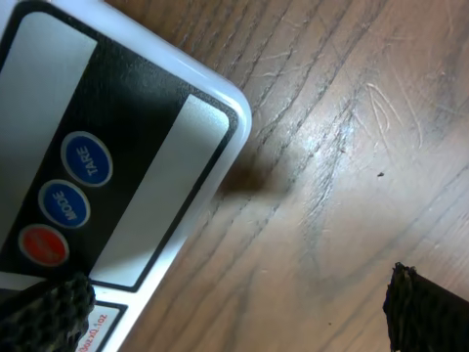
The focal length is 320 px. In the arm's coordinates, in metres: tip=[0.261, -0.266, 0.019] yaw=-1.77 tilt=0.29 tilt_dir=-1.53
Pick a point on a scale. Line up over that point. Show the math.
Scale: pixel (103, 126)
Where the gripper would land: (215, 234)
Error right in the image ≈ -0.031 m
Error up in the image ≈ 0.050 m
Image right, in the arm's axes = (cos(yaw), sin(yaw)) = (cos(-1.77), sin(-1.77)) = (-0.198, -0.980)
Image up, in the arm's axes = (-sin(yaw), cos(yaw)) = (0.980, -0.198)
Move = error right * image right + error up * image up = -0.031 * (-0.198, -0.980) + 0.050 * (0.980, -0.198) = (0.055, 0.020) m
Goal = tip + move = (0.261, -0.266) + (0.055, 0.020) = (0.316, -0.246) m
Length of the move = sqrt(0.055^2 + 0.020^2) = 0.059 m
Lined up before the move (within 0.02 m)? 0.059 >= 0.02, so no
